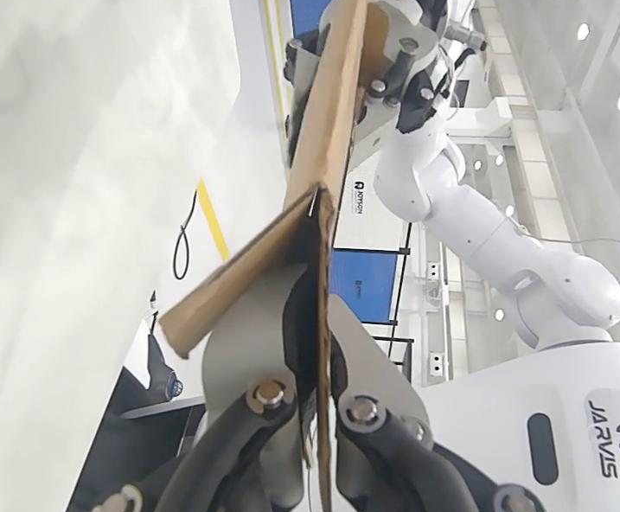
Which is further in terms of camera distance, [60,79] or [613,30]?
[613,30]

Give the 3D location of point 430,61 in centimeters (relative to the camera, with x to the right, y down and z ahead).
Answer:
(7.1, -11.4, 25.2)

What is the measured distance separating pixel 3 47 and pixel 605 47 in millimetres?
6033

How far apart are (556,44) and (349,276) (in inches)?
168.20

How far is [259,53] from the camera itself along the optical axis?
9.360ft

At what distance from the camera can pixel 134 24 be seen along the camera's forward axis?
374 mm

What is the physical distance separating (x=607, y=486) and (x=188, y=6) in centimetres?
63.3

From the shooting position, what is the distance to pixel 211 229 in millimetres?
2117

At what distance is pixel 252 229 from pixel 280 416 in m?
2.78

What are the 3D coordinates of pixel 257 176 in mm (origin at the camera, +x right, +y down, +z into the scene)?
(-355, -535, 2881)

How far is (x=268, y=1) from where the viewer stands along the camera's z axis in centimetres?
294.5

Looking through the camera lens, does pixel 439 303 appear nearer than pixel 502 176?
Yes

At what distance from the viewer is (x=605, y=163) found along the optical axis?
182.61 inches

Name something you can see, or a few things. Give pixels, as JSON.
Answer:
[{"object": "cardboard", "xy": [322, 201]}]

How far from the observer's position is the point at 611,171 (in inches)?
179.41

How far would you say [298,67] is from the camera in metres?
0.23

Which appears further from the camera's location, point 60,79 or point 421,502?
point 60,79

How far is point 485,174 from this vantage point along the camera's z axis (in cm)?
592.7
